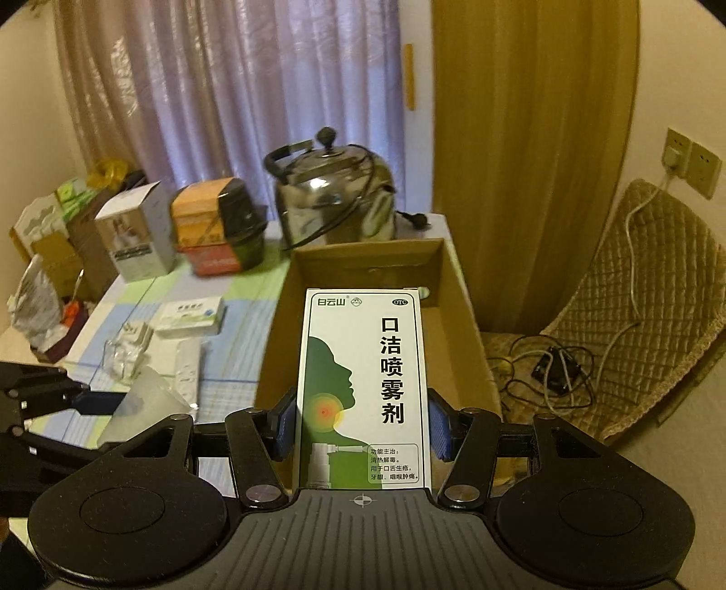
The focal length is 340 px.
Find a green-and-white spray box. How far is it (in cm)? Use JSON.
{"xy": [362, 390], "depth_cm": 12.6}
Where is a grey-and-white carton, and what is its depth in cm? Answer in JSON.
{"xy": [136, 236], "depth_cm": 59.0}
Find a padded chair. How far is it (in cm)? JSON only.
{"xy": [645, 295], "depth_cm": 52.4}
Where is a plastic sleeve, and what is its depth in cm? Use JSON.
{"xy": [187, 370], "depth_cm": 46.2}
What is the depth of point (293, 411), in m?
0.119
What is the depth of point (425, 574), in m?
0.039
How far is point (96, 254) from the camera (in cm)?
108.6
